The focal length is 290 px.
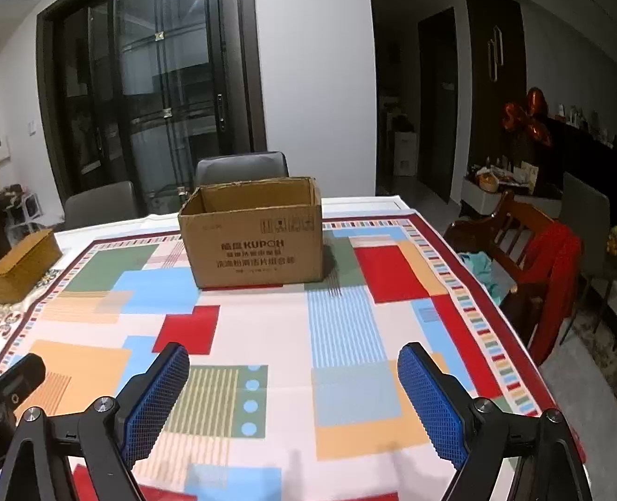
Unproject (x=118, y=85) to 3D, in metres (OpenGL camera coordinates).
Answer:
(-1.141, 1.032, -1.264)

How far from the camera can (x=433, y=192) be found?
10.108ft

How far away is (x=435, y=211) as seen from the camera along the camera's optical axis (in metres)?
2.59

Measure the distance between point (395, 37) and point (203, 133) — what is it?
10.750 feet

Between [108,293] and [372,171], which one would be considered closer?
[108,293]

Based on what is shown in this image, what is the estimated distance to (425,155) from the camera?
324.1 cm

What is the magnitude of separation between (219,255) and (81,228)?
818mm

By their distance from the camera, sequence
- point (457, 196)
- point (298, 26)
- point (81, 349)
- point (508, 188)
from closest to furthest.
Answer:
point (81, 349) < point (298, 26) < point (508, 188) < point (457, 196)

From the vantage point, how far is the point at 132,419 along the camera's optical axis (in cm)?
5.8

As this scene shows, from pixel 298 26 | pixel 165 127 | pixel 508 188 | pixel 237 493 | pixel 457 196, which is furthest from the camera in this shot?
pixel 457 196

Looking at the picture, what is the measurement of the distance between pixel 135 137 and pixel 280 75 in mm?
970

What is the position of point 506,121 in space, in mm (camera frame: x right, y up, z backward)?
(1783, 1162, -1934)

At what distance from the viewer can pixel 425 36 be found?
8.128 feet

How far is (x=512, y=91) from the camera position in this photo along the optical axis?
1.81 meters

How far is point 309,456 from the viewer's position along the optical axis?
24.4cm

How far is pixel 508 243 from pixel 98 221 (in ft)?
8.94

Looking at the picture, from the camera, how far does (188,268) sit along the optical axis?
56.5cm

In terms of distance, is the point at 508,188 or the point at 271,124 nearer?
the point at 271,124

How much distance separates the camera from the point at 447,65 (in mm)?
2254

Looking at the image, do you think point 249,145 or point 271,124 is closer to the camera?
point 271,124

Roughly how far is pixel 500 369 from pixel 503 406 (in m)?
0.06

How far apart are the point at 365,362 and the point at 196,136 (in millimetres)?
1596

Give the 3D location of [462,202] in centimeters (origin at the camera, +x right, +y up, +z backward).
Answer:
(145.7, 46.6, -241.3)
